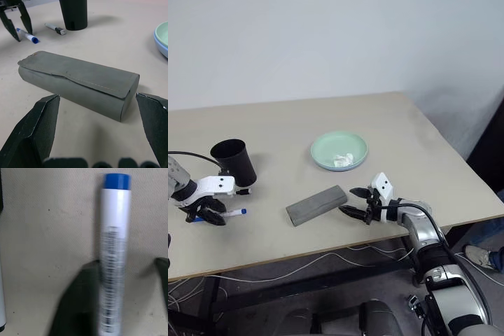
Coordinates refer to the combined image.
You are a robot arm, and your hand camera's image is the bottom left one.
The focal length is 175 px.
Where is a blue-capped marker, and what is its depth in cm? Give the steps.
Position in the image: (114, 253)
Opposite edges: (99, 258), (125, 259)
Size in the image = √((125 − 99)² + (259 − 258)²) = 26 px
Physical size ≈ 1.5 cm
Depth = focal length × physical size ÷ size in the image = 175 × 1.5 ÷ 26 = 10.1 cm
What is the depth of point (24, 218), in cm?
10.3
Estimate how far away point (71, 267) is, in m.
0.111
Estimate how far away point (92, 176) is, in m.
0.095
